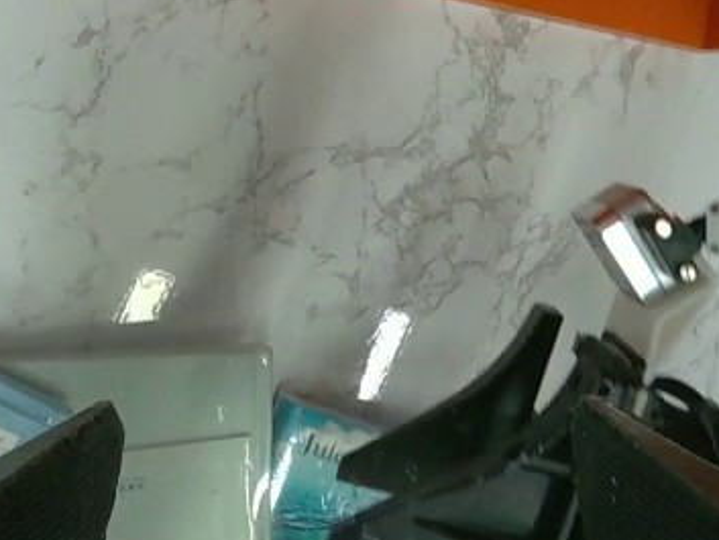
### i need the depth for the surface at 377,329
About 452 mm.

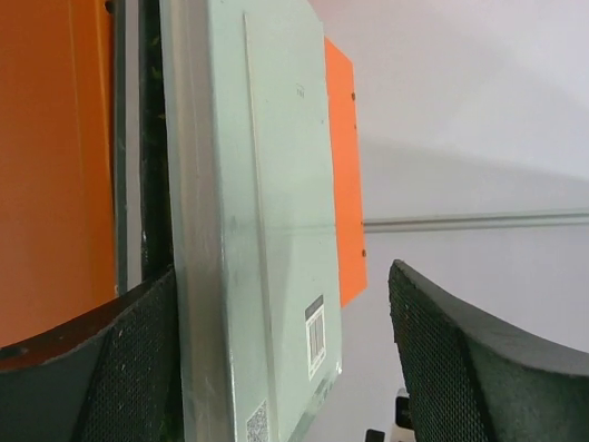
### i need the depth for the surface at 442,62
About 507 mm.

